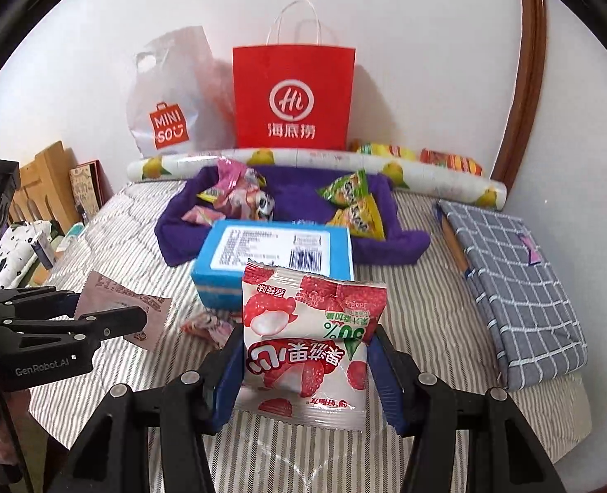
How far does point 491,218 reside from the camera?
38.4cm

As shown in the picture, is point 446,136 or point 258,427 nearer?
point 258,427

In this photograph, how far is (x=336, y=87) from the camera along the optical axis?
1.318 feet

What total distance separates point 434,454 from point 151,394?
8.5cm

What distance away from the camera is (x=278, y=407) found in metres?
0.091

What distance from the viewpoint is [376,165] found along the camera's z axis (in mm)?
447

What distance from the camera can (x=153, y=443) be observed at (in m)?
0.143

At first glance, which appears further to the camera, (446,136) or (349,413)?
(446,136)

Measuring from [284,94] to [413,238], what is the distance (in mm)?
349

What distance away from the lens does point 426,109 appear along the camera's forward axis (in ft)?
1.666

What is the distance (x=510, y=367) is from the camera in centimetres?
17.6

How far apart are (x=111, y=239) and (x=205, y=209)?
19.3 cm

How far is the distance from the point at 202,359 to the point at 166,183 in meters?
0.423

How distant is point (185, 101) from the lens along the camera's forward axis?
40.1cm

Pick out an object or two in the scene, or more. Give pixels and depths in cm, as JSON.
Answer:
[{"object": "grey checked folded cloth", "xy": [518, 284], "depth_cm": 27.2}, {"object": "red-and-white lychee snack bag", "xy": [310, 334], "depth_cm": 9.8}]

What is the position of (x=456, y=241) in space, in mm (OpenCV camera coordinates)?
(241, -11, 349)

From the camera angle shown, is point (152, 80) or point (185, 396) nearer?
point (185, 396)

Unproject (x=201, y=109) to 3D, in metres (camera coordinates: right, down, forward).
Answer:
(-0.203, -0.275, 0.423)
